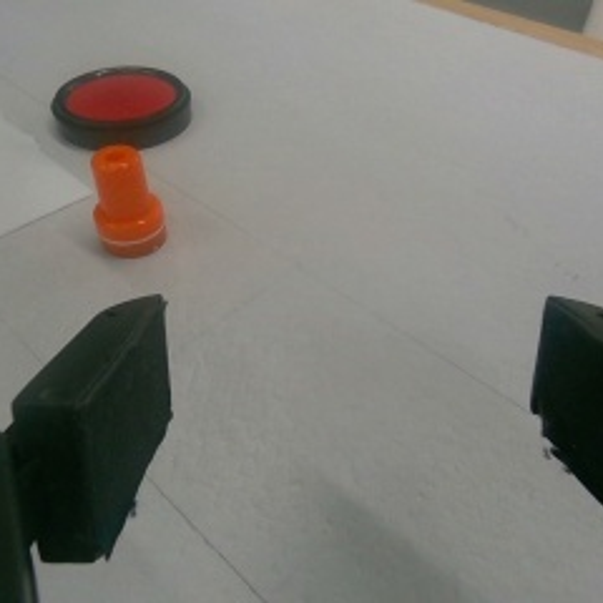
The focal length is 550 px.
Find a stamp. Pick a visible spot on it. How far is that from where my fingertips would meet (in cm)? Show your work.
Where the fingertips would meet: at (346, 332), depth ~ 11.2 cm
Stamp: at (126, 202), depth ~ 19.8 cm
Ahead = object depth - fingertip depth = 19.8 - 11.2 = 8.6 cm
Right of the fingertips ~ -7.3 cm
Down from the fingertips ~ -4.2 cm
Total distance = sqrt(ahead**2 + right**2 + down**2) = sqrt(8.6**2 + (-7.3)**2 + (-4.2)**2) = 12.0 cm
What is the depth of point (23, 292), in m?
0.20
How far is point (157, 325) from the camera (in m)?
0.09
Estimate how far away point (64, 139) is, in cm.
27.3
